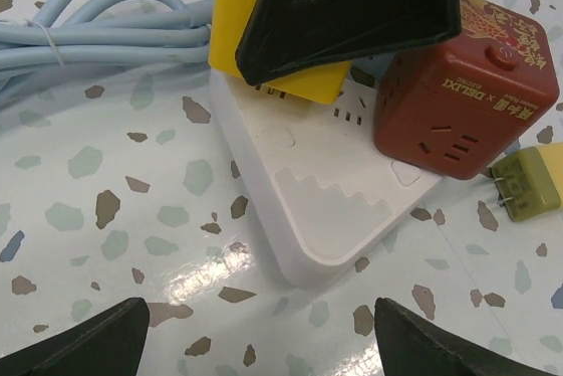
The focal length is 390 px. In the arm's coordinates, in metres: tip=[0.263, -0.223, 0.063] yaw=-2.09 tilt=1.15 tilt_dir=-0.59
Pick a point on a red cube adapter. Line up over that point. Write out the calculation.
Red cube adapter: at (457, 100)
Going straight down, the gripper lands at: (246, 320)
Offset right in the image ≈ 0.076 m
Offset up in the image ≈ 0.081 m
Image right, in the arm's axes = (cos(yaw), sin(yaw)) = (cos(-2.09), sin(-2.09)) = (-0.496, -0.868)
Image up, in the arm's axes = (-sin(yaw), cos(yaw)) = (0.868, -0.496)
Move = offset right × image right + offset up × image up = 0.076 × (-0.496, -0.868) + 0.081 × (0.868, -0.496) = (0.033, -0.106) m
Target = tip + move = (0.263, -0.223) + (0.033, -0.106) = (0.296, -0.329) m
Distance to move = √(0.033² + (-0.106)²) = 0.111 m
Lined up already (within 0.02 m)? 0.111 ≥ 0.02, so no
